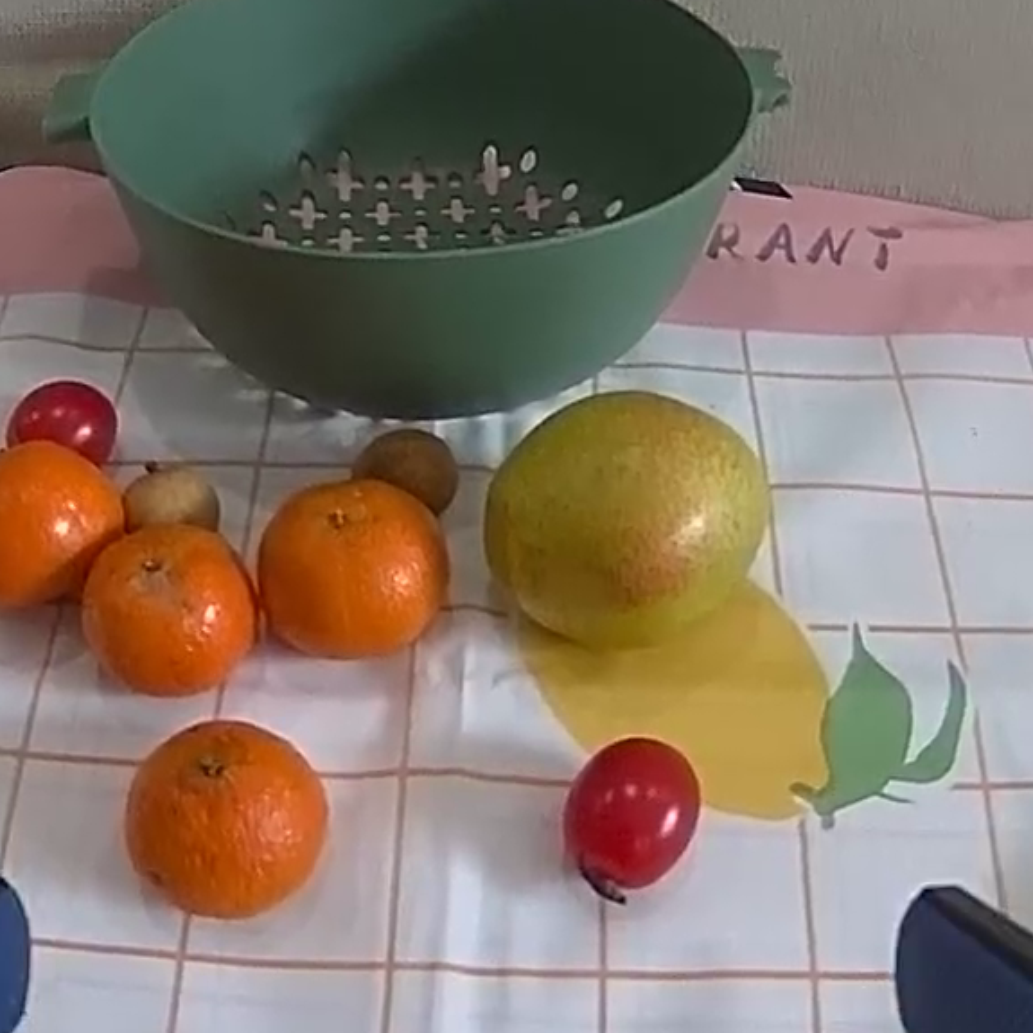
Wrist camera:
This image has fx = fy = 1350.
Question: To make the green colander bump the round pear by a sideways shove, should the shove go leftward or rightward, as the camera sees it?
Answer: rightward

Question: For a time-of-flight sensor at the lens, would the round pear or the green colander return its echo later? Answer the round pear or the green colander.
Answer: the green colander

Question: Suppose the green colander were placed in the round pear's spot. Would it appear larger in the camera image than it does now?
Answer: yes

Question: To swap the places of the round pear and the green colander, which way in the image must the green colander move, left or right?
Answer: right

